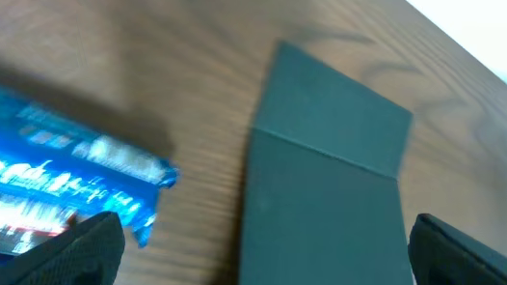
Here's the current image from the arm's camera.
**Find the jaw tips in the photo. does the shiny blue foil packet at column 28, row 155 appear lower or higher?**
The shiny blue foil packet at column 28, row 155 is higher in the photo.

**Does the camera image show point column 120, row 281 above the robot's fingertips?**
No.

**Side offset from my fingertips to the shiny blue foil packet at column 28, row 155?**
Looks like 4.4 in left.

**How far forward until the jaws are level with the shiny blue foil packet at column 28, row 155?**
Something like 2.2 in.

